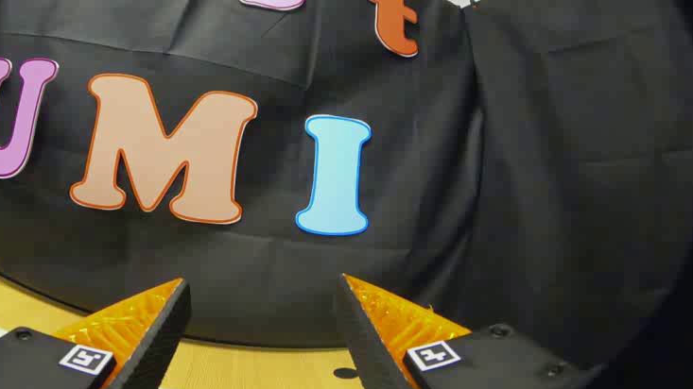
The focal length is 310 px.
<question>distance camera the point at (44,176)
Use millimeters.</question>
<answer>384 mm</answer>
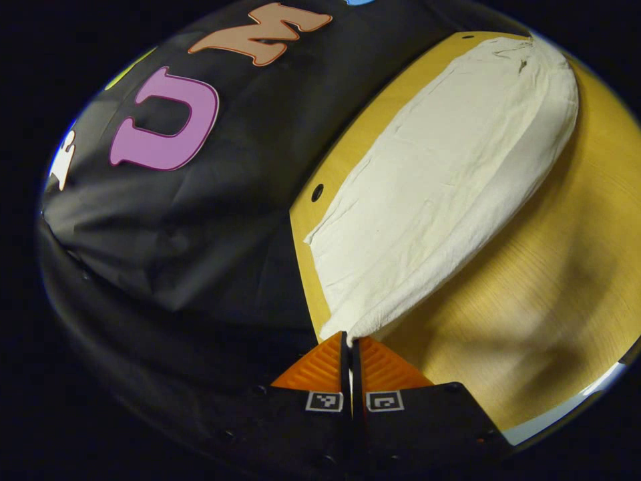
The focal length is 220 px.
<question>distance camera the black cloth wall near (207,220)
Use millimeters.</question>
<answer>523 mm</answer>
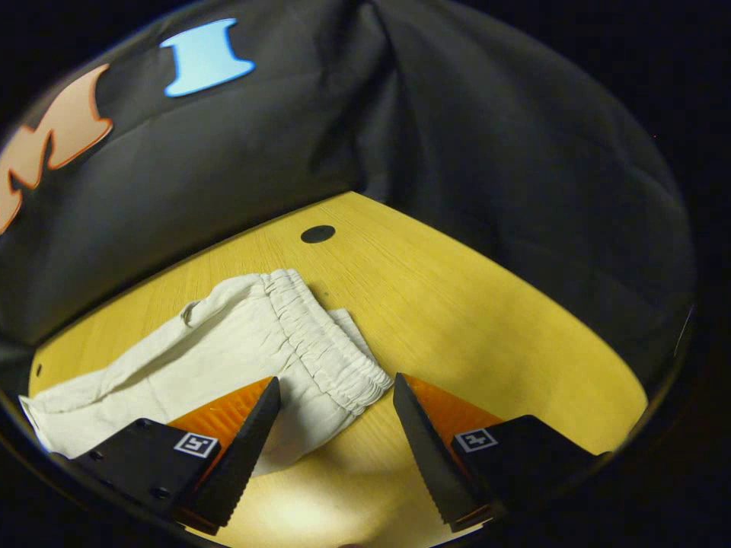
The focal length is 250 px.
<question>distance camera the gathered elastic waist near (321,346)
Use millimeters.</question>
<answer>169 mm</answer>
